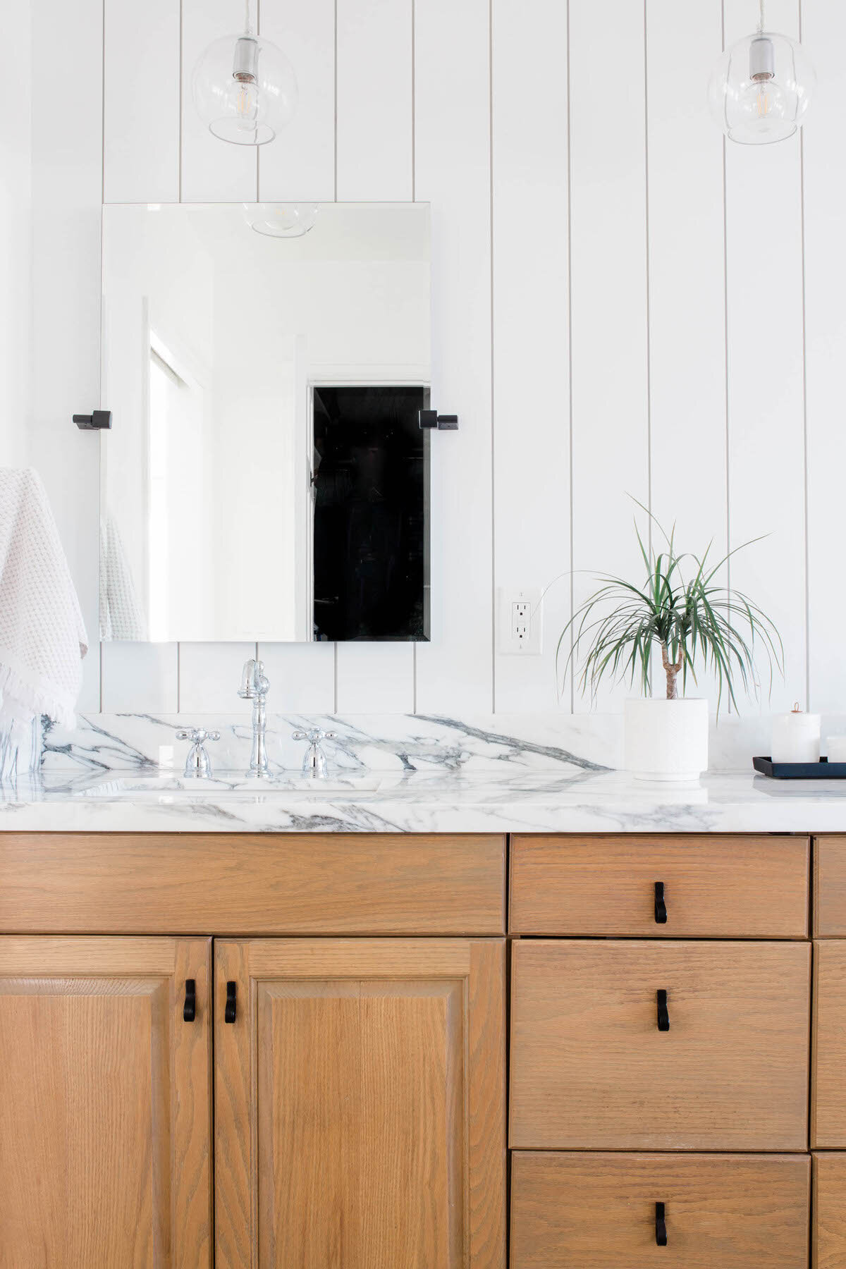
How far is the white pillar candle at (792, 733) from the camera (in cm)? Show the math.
Opposite edges: (796, 702), (796, 763)
Physical size ≈ 10.3 cm
Size in pixels = 763 - 702 = 61 px
Focal length ≈ 890 px
Depth = focal length · physical size / size in pixels = 890 · 10.3 / 61 = 150.3 cm
